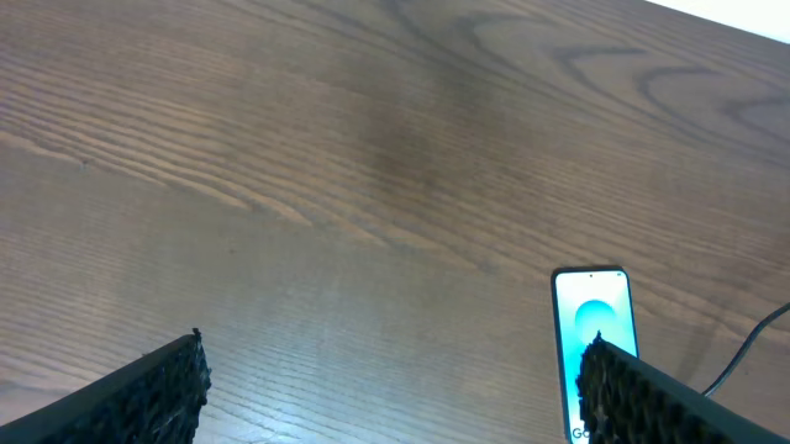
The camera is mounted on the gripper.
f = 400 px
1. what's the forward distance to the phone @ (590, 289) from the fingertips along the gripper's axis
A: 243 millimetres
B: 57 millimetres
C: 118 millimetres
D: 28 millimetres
A
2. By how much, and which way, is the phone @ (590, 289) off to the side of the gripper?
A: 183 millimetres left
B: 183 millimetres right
B
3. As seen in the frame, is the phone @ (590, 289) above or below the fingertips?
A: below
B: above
B
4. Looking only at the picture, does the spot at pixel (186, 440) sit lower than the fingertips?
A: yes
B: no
A
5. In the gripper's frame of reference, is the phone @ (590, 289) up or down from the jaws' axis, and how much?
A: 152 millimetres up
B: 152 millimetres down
B
